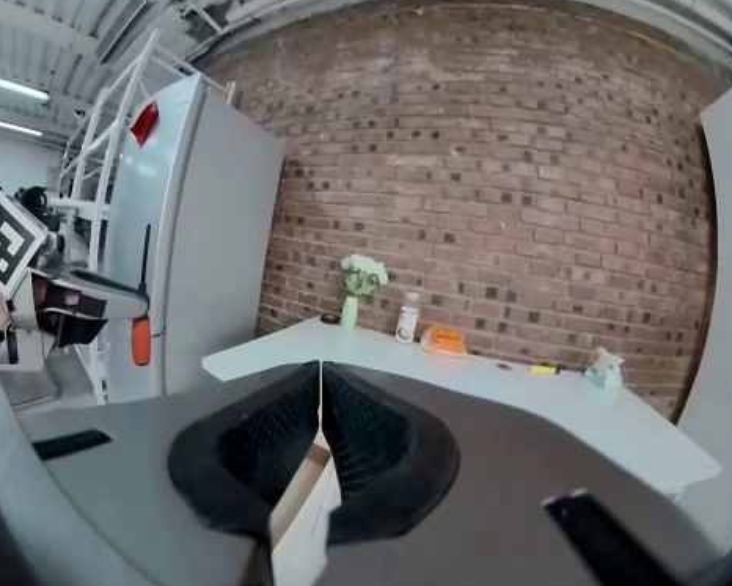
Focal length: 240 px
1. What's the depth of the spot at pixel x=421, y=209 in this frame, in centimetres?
87.6 centimetres
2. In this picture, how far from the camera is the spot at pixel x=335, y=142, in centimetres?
92.8 centimetres
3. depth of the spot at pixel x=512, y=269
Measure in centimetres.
81.5 centimetres
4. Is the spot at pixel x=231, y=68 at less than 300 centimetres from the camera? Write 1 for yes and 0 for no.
1
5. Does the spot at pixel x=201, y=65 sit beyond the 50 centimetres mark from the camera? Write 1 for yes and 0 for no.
1
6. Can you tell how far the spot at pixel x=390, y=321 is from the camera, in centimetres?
95.9 centimetres
